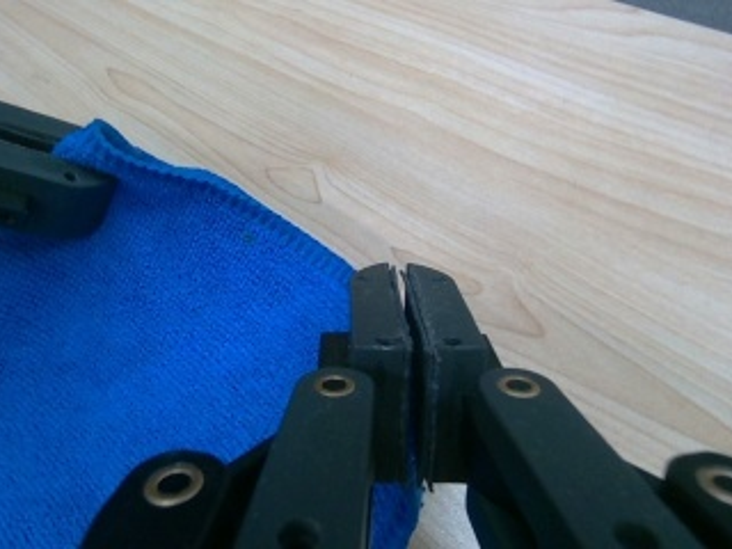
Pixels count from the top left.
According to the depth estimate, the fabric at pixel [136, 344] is 13.6 cm from the camera.
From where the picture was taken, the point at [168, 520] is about 5.0 cm away.
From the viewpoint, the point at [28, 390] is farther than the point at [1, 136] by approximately 2.1 cm.
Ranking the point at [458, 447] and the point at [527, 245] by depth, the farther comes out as the point at [527, 245].
